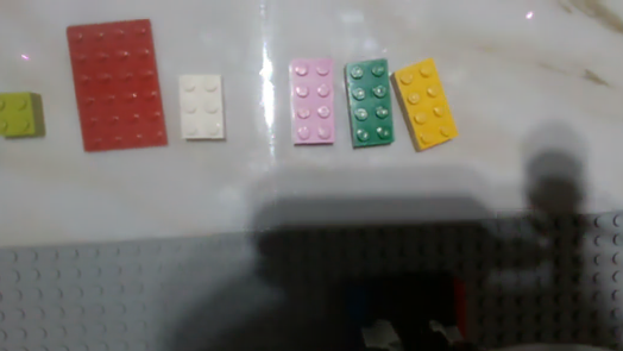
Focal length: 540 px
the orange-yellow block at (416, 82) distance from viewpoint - 21.0 centimetres
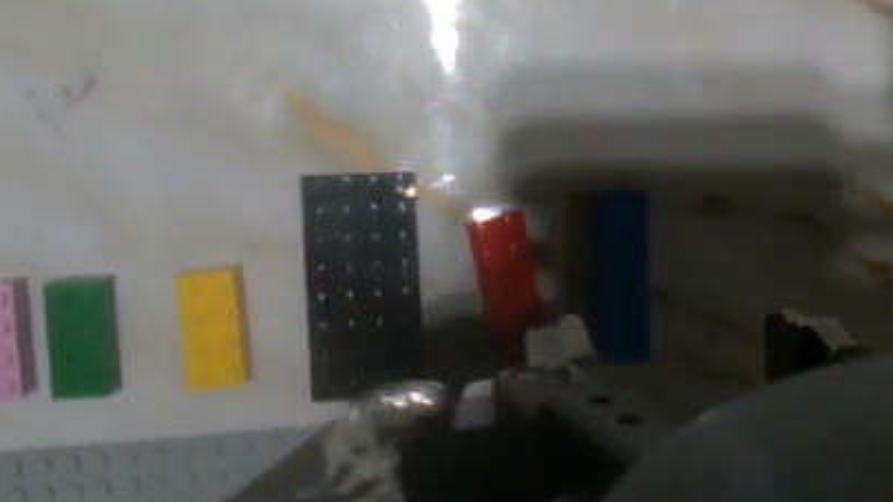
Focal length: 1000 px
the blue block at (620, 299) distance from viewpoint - 28.3 centimetres
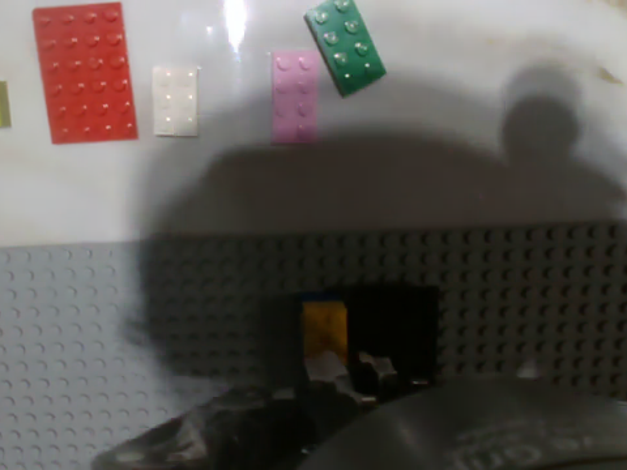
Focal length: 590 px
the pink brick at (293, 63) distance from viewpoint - 21.2 centimetres
